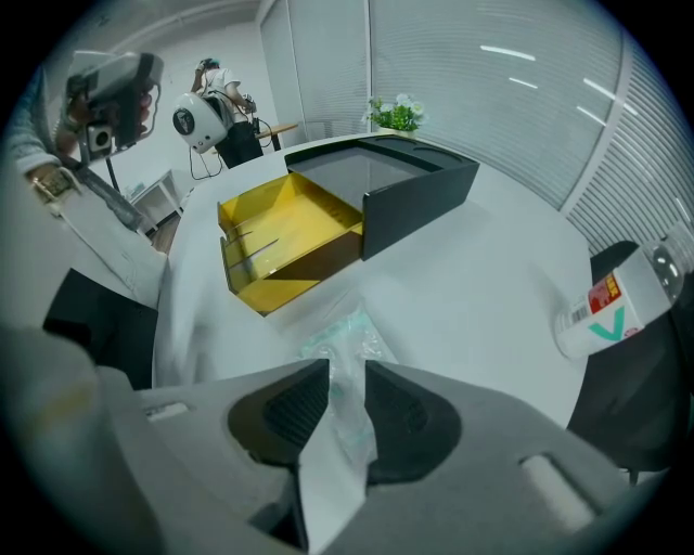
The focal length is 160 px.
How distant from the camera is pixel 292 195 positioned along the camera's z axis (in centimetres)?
25.5

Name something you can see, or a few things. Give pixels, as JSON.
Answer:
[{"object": "small clear plastic packet", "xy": [348, 334]}]

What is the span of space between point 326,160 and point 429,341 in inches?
10.75

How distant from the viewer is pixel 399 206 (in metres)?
0.153

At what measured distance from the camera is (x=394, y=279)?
0.168 metres

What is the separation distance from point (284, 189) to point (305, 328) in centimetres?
22.7

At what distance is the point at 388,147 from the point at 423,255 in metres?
0.181

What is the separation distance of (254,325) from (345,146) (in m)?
0.312

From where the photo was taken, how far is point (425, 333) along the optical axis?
13.6 cm

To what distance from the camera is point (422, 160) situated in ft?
0.603

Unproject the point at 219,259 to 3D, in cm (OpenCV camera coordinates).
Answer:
(-18.5, -2.9, 19.8)

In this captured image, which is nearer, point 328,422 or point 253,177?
point 328,422

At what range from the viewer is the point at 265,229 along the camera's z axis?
0.716 ft

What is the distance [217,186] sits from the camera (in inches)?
14.45

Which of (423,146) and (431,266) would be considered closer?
(431,266)

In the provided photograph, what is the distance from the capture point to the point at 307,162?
222 mm

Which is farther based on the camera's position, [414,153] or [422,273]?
[414,153]

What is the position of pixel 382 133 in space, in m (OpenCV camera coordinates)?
(0.096, -0.422, 0.378)
